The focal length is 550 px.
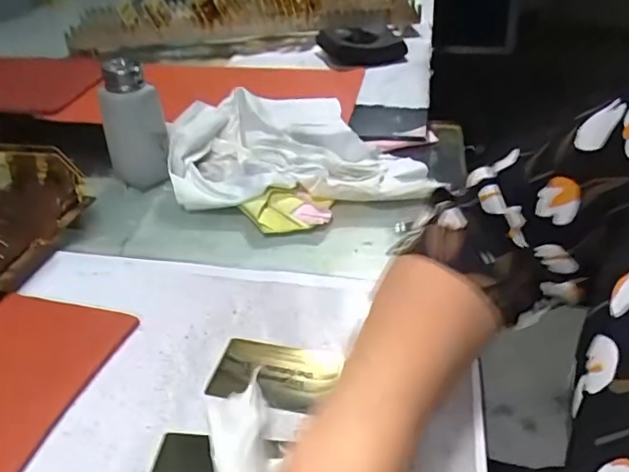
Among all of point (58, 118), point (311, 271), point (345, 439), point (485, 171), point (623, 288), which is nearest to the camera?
point (623, 288)

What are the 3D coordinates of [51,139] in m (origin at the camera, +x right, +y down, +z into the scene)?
(-0.361, -0.133, 0.761)

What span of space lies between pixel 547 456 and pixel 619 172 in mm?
1193

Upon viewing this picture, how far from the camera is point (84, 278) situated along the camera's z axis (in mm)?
479

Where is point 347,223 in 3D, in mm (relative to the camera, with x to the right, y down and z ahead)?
(33, -13, 544)

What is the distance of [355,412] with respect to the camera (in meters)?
0.260

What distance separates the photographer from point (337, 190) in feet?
1.843

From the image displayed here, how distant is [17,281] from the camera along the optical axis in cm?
46.6

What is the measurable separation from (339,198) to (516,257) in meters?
0.295

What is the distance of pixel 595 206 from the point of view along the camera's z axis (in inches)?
9.63

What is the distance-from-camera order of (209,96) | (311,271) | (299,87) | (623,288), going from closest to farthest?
(623,288) < (311,271) < (299,87) < (209,96)

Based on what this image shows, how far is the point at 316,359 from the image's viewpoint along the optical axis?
39.1 cm

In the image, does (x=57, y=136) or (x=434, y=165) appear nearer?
(x=434, y=165)

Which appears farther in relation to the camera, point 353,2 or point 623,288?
point 353,2

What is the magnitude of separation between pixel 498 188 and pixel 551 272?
0.052 meters

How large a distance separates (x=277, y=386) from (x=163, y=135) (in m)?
0.335

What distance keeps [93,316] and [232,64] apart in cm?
57.2

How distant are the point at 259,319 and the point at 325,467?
0.646 ft

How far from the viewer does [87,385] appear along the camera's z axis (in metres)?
0.385

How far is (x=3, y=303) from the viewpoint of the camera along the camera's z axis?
447mm

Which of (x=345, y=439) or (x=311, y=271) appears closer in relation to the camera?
(x=345, y=439)

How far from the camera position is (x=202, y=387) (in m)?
0.379

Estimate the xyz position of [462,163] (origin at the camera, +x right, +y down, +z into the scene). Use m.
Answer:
(0.179, -0.087, 0.671)
